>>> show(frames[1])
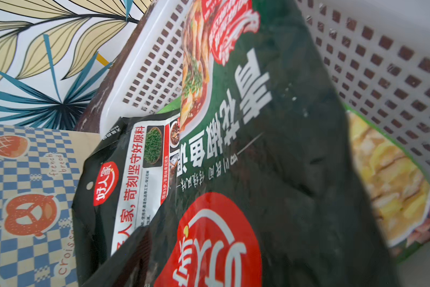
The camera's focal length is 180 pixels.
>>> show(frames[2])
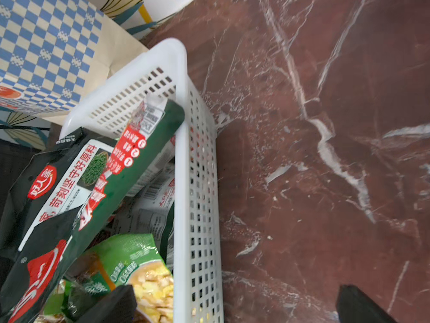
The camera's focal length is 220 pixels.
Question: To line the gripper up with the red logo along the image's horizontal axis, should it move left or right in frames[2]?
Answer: left

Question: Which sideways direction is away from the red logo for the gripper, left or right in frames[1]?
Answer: right

